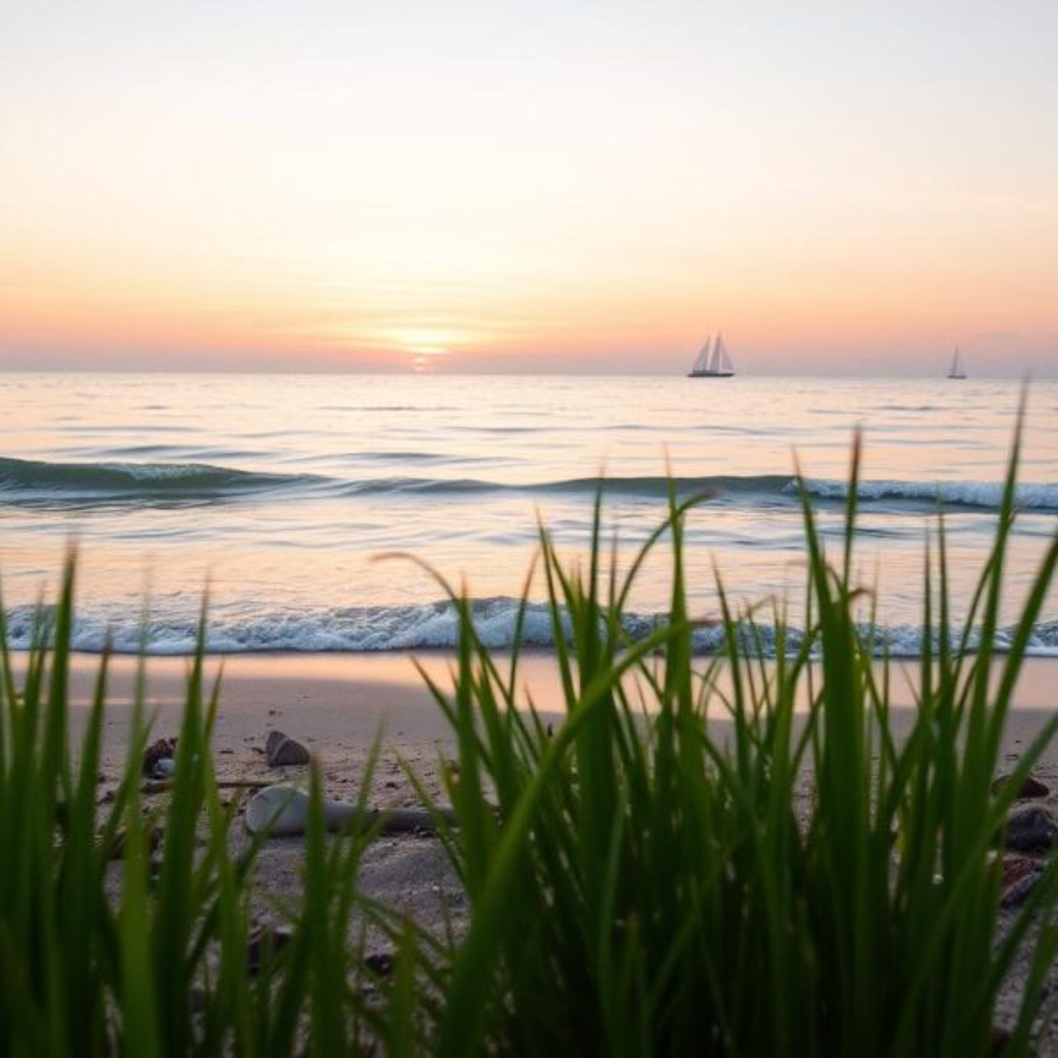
The distance between the lens and the dune grass clump @ (739, 829) is 118.4 cm.
Measured across, the dune grass clump @ (739, 829) comes to 33.0 cm.
